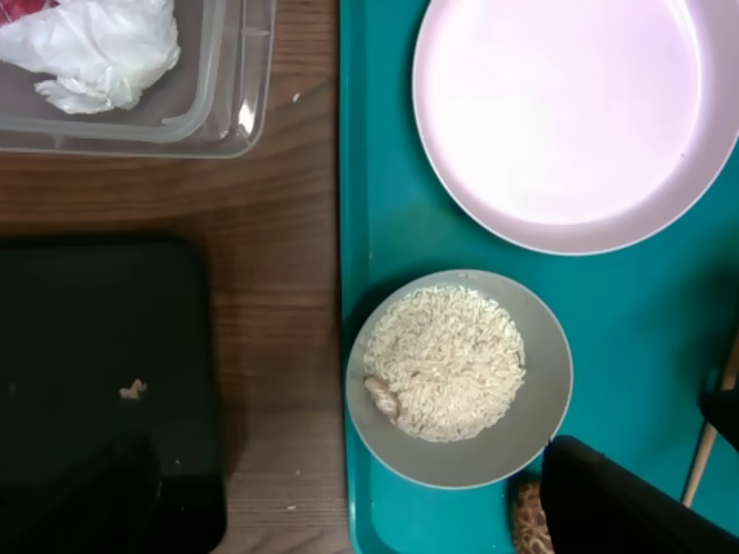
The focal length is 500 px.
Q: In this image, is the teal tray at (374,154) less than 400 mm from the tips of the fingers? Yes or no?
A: Yes.
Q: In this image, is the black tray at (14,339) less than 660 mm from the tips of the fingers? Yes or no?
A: Yes.
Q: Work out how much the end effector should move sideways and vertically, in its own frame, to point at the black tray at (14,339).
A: Left: 198 mm and down: 88 mm.
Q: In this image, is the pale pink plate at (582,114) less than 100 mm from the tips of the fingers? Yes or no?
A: No.
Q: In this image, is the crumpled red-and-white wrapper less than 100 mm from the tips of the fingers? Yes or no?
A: No.
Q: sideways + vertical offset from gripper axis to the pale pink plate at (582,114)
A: Right: 134 mm and up: 31 mm.
